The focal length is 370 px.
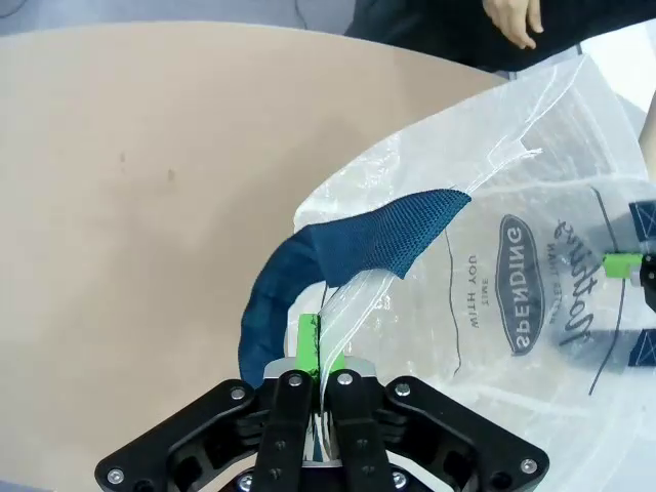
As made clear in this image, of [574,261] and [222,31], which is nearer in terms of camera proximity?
[574,261]

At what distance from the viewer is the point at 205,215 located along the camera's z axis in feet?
1.238

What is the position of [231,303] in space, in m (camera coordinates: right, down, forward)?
(-0.105, 0.057, 0.391)

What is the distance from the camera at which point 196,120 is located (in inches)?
14.49

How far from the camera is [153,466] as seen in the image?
0.071 metres

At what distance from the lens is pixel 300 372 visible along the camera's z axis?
11.1 cm

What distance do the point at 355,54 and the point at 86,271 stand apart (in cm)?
40.3

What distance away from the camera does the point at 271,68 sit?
0.389 m

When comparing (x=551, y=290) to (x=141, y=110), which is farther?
(x=141, y=110)

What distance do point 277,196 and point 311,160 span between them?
5.7cm

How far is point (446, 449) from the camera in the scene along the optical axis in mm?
87

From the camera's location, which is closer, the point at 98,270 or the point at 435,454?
the point at 435,454

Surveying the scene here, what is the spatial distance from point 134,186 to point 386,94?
31.6cm

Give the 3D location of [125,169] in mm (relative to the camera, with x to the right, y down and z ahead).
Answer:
(-214, -86, 347)

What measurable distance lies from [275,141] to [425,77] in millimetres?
227

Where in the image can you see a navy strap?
(338, 247)

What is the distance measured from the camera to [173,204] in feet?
1.202

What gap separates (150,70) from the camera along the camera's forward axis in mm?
347
